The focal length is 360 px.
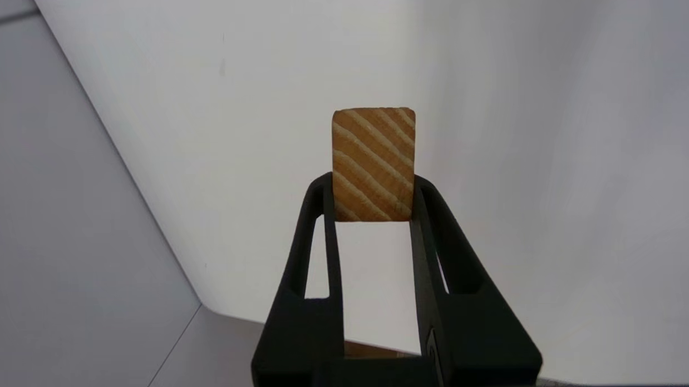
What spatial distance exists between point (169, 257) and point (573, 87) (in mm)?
466

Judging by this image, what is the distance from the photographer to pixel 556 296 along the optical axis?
34.0 cm

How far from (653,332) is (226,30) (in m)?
0.463

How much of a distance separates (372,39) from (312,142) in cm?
10.0

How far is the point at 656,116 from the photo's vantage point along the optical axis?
223 mm

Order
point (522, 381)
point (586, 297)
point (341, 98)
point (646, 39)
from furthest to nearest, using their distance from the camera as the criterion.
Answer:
1. point (586, 297)
2. point (341, 98)
3. point (646, 39)
4. point (522, 381)

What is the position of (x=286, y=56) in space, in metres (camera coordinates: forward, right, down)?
(0.267, -0.043, -0.101)

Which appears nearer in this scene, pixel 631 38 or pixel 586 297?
pixel 631 38

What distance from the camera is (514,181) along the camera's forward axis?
278 millimetres

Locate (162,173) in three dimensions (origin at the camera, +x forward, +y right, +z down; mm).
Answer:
(386, -195, -22)

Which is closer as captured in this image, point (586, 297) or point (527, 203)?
point (527, 203)

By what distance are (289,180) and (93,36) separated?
202mm

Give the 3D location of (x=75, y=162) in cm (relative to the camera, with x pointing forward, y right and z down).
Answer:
(33.4, -25.0, -2.9)

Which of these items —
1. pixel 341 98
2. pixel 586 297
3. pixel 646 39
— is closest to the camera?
pixel 646 39

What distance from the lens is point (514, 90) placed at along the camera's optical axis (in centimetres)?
23.8

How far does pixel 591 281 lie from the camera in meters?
0.317

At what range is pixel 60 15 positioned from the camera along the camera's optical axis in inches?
11.79

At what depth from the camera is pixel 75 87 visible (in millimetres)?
328

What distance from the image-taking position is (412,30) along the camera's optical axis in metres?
0.233

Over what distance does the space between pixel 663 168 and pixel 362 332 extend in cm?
36.2

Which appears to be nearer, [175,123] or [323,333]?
[323,333]

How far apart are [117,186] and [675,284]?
1.741ft

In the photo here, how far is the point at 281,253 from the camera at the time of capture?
415 mm
